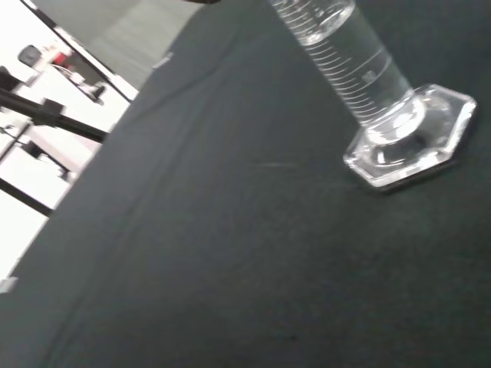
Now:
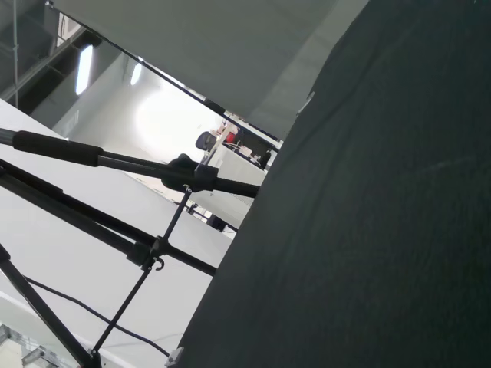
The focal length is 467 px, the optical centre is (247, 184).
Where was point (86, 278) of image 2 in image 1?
out of view
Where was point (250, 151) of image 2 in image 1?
[81, 78]
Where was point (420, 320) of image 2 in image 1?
[248, 269]
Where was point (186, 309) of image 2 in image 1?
out of view
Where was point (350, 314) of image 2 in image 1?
[197, 262]
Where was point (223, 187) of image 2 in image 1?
[67, 125]
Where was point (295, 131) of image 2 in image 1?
[151, 87]
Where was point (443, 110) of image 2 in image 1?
[283, 120]
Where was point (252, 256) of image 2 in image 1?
[101, 202]
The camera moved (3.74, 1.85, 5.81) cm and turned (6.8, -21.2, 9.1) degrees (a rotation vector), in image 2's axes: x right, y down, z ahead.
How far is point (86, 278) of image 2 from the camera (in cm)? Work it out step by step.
Match in image 1: out of view, so can't triangulate
Estimated depth ≈ 190.0 cm
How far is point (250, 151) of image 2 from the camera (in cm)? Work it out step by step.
Match in image 1: (81, 78)
Lens distortion: small
Without the rotation = (81, 78) rotated by (-6.8, 21.2, -9.1) degrees = (252, 152)
Shift in x = 252 - 250 = 2 px, too small to triangulate
Estimated depth ≈ 501.4 cm
